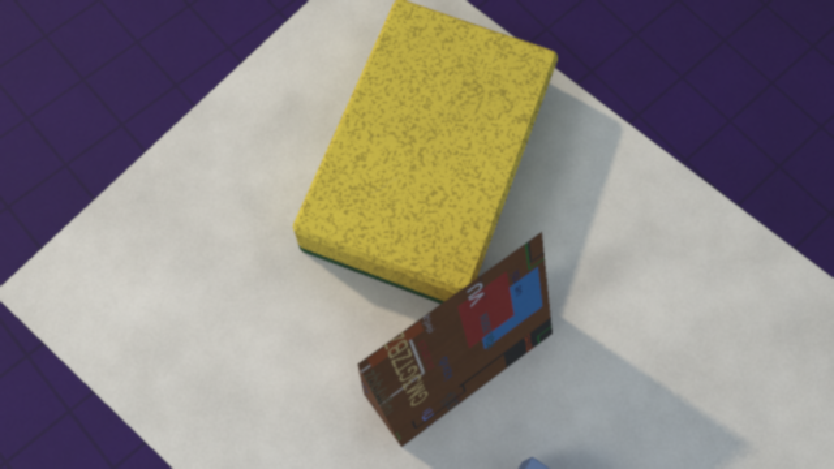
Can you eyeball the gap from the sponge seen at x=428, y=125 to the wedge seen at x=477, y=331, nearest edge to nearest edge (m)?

0.004 m.

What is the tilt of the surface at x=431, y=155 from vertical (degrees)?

90 degrees.

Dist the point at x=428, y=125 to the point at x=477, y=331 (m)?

0.090 m.

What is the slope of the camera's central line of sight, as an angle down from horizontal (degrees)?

71 degrees.

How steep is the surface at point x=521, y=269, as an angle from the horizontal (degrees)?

70 degrees.

